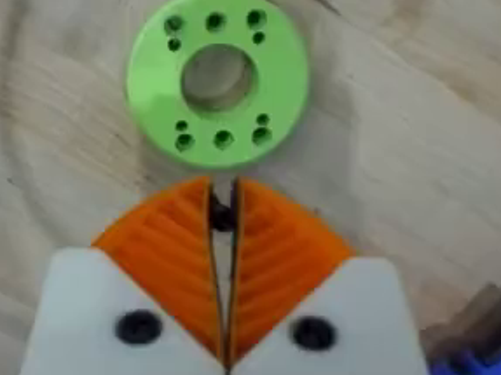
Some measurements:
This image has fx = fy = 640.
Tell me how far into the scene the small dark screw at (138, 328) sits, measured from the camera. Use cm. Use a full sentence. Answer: The distance from the camera to the small dark screw at (138, 328) is 14.3 cm.
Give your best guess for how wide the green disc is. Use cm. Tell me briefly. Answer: In reality, the green disc is 8.7 cm wide.
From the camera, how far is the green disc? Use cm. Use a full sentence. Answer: From where the picture was taken, the green disc is about 31.8 cm away.
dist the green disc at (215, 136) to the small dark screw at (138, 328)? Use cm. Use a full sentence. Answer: The estimated distance from the small dark screw at (138, 328) to the green disc at (215, 136) is 18.3 cm.
